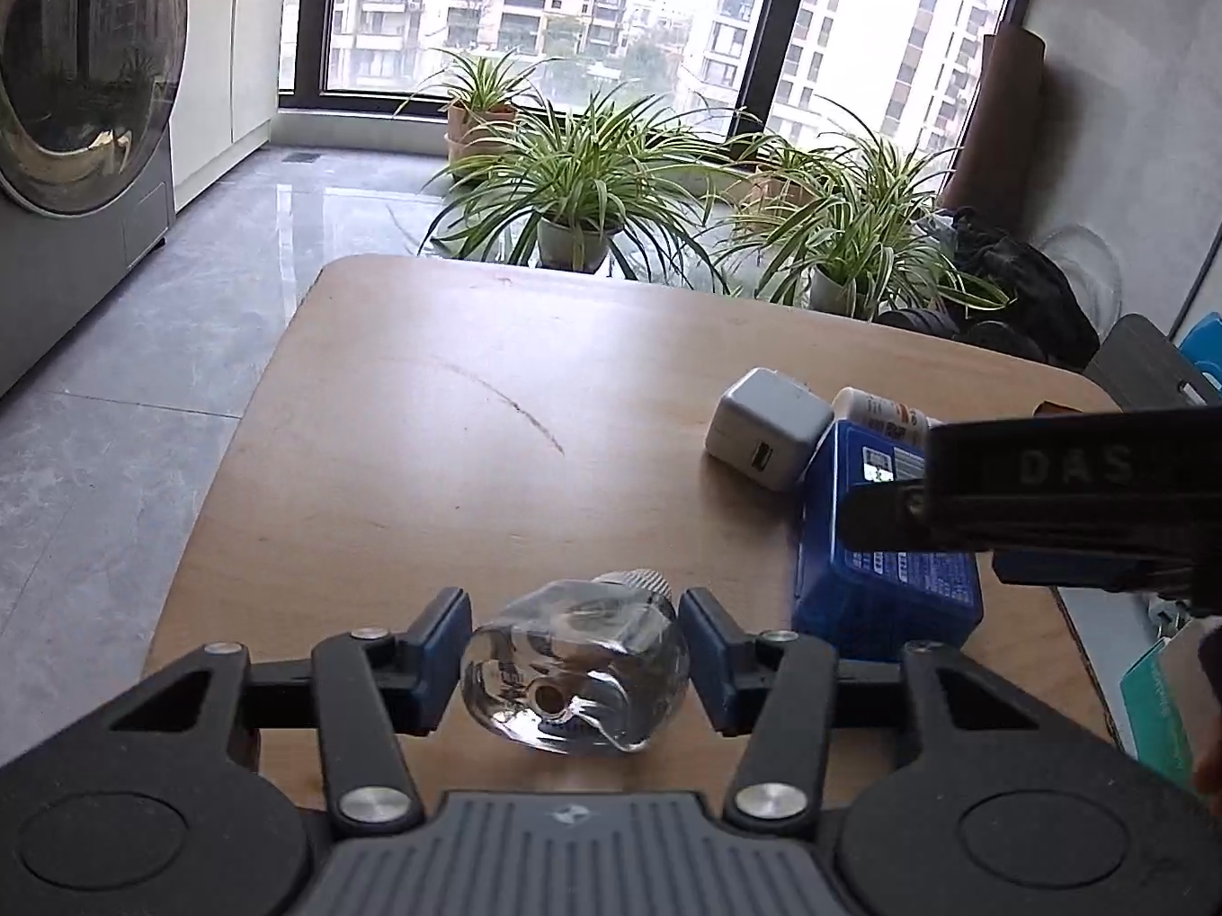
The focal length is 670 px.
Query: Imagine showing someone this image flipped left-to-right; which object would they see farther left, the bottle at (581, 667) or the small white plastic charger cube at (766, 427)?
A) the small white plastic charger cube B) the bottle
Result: A)
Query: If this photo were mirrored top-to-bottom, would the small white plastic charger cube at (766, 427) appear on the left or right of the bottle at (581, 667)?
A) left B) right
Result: B)
